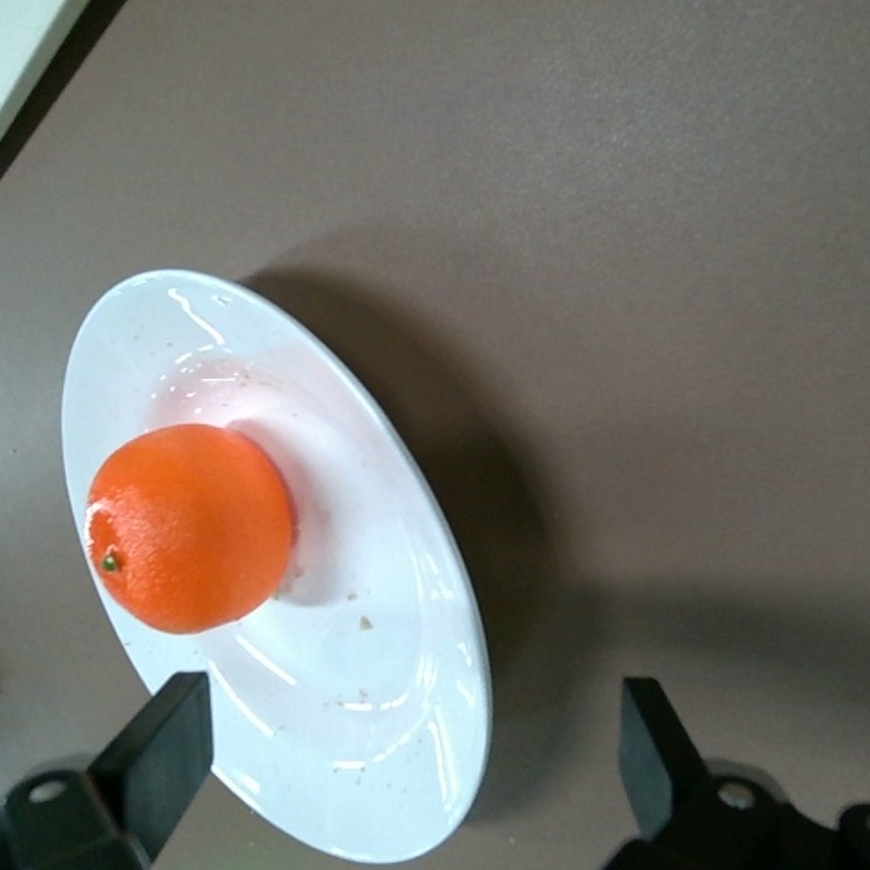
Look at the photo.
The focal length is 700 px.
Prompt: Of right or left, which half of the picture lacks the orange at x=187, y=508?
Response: right

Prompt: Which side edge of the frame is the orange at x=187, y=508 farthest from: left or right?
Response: right

